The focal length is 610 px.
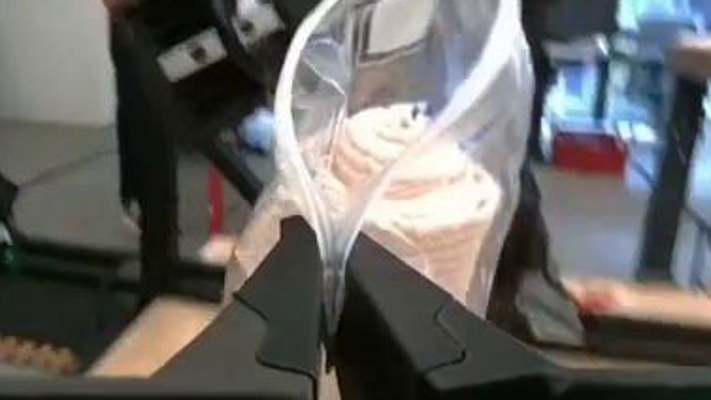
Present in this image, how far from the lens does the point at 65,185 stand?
3.466 meters

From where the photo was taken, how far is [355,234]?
9.9 cm

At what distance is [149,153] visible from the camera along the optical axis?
645mm

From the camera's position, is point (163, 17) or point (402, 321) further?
point (163, 17)

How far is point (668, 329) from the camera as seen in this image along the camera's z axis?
0.679 metres

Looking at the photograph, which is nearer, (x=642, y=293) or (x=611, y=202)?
(x=642, y=293)

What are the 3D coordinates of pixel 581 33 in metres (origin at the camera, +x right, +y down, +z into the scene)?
(1.613, -1.211, 4.521)

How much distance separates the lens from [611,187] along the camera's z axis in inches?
154.23

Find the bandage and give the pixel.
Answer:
[408,193]

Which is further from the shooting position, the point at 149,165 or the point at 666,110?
the point at 666,110

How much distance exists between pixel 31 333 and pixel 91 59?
308.3 centimetres

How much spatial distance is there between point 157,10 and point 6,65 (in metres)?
5.180

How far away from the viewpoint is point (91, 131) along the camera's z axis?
477.3cm

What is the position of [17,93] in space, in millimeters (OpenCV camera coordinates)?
(-2716, -850, 4583)

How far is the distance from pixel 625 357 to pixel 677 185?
1.147m

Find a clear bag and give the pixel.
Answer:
(408, 91)

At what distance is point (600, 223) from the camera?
10.677 feet

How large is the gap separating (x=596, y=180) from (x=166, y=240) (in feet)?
12.401

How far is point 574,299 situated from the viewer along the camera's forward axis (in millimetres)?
693
